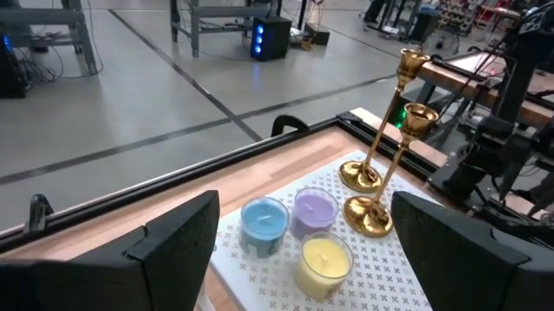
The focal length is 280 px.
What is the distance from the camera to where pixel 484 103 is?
4.753ft

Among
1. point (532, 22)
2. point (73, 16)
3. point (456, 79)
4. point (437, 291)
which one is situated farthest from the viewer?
point (73, 16)

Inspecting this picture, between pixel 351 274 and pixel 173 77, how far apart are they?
3.019m

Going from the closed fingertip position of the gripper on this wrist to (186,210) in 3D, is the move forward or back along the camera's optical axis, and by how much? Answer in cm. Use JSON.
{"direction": "back", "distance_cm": 2.4}

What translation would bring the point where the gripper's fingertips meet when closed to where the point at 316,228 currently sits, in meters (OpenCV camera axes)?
(0.030, 0.057, 0.193)

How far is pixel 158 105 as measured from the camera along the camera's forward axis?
242.6cm

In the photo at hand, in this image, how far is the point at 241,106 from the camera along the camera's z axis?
2.652 metres

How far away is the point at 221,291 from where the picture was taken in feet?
1.336

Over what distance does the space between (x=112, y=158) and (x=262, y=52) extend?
2493 mm

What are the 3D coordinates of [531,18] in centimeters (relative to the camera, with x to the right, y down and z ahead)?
(49.0, -27.1, 54.0)

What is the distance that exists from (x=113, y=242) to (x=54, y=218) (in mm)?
506

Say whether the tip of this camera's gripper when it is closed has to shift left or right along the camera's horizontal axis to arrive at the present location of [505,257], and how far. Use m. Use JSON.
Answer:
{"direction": "right", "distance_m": 0.038}

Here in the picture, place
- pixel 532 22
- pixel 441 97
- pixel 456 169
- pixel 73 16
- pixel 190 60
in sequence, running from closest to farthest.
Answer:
pixel 532 22
pixel 456 169
pixel 441 97
pixel 73 16
pixel 190 60

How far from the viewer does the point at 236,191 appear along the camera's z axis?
1.910 feet

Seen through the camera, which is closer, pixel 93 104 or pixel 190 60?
pixel 93 104

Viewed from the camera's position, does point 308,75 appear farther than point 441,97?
Yes

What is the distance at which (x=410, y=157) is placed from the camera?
76.8 cm

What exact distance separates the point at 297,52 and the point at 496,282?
4506 millimetres

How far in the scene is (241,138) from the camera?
88.02 inches

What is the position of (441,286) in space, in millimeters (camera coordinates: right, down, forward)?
(46, 36, 78)

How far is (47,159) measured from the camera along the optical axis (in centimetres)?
170.8

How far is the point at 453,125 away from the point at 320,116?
1.178 metres

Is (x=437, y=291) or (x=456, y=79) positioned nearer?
(x=437, y=291)

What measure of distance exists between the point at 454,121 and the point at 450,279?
2875 millimetres

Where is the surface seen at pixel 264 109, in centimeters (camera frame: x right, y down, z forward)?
(-14.1, -46.7, 269.1)

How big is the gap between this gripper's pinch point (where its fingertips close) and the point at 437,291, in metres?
0.050

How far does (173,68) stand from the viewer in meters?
3.083
